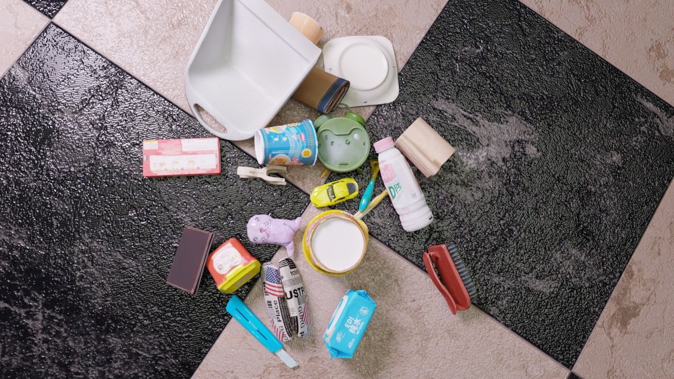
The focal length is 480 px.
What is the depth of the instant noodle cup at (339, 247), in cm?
95.8
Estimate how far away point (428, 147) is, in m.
0.966
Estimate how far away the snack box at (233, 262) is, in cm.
95.4
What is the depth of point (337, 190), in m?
1.000
